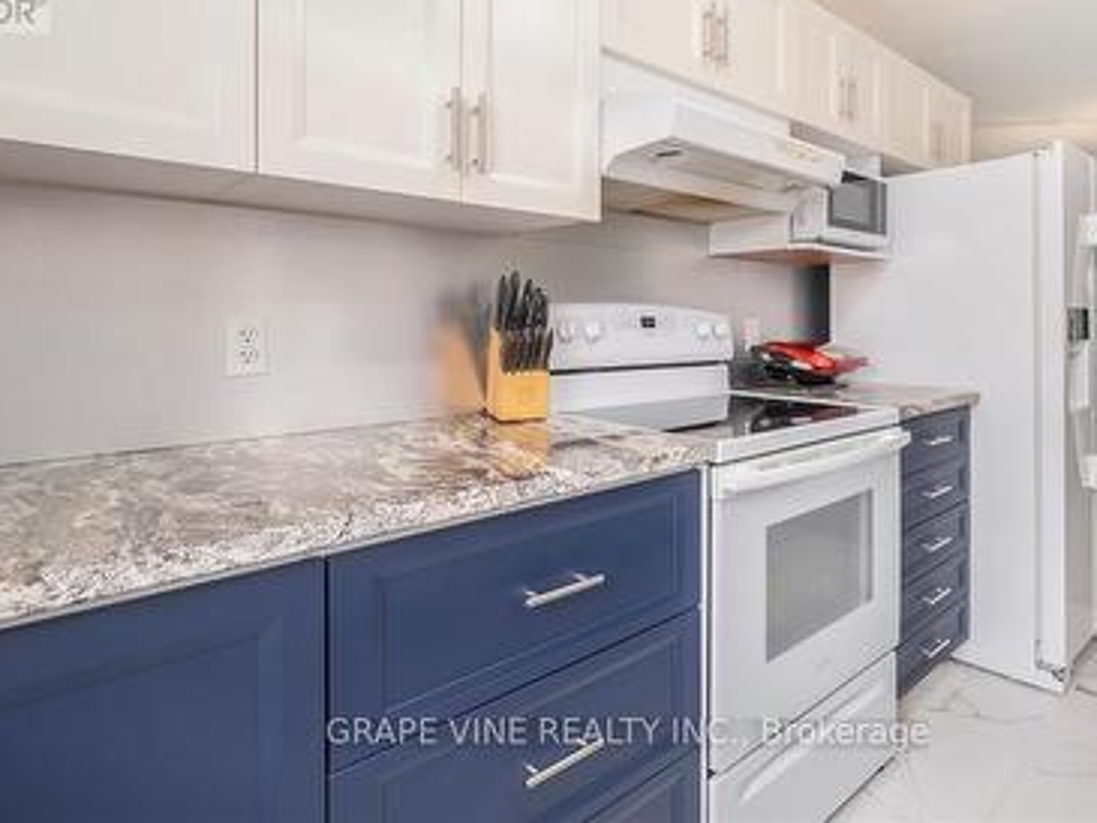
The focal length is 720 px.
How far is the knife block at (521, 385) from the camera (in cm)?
163.8
